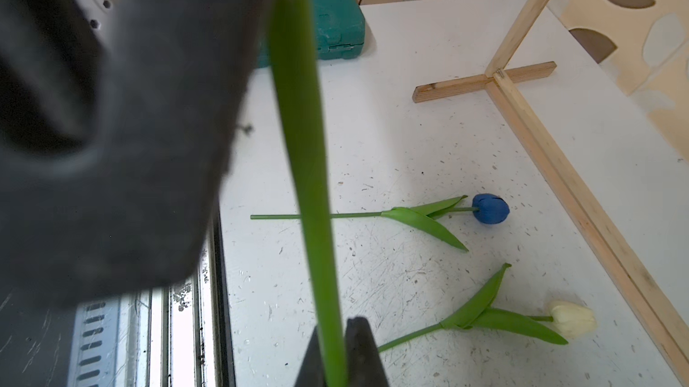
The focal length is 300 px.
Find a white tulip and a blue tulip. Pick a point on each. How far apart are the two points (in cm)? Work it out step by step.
White tulip: pixel (575, 321), depth: about 31.5 cm
Blue tulip: pixel (493, 210), depth: about 37.5 cm
Offset in the image plane: about 11.4 cm
Depth offset = 37.5 - 31.5 = 6.0 cm
Straight-line distance = sqrt(offset in the image plane^2 + depth offset^2) = sqrt(11.4^2 + 6.0^2) = 12.9 cm
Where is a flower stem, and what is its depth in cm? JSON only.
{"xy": [430, 328], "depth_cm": 32.4}
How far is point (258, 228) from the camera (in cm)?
36.5
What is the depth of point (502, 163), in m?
0.442
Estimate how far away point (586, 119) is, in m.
0.499
